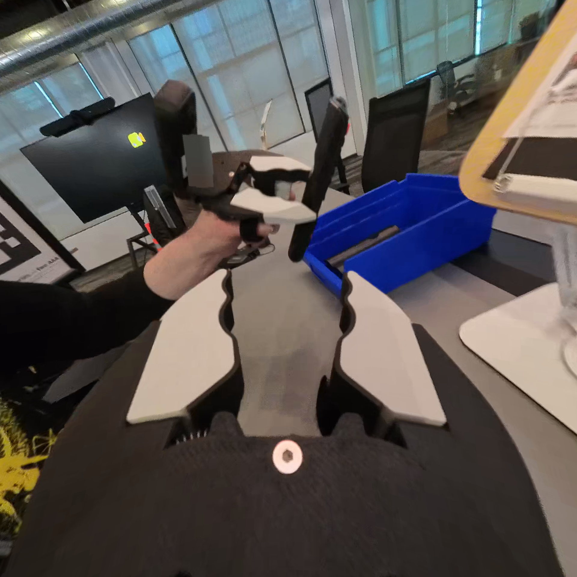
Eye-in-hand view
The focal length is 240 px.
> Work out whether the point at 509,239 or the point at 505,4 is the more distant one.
the point at 505,4
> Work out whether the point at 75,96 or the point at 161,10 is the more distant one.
the point at 75,96
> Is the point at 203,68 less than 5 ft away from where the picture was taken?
no
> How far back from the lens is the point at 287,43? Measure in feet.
13.2 ft
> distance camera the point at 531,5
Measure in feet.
12.5 ft
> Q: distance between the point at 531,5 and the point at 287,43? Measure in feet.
12.6 ft
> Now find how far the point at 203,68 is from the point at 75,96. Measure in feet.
6.5 ft
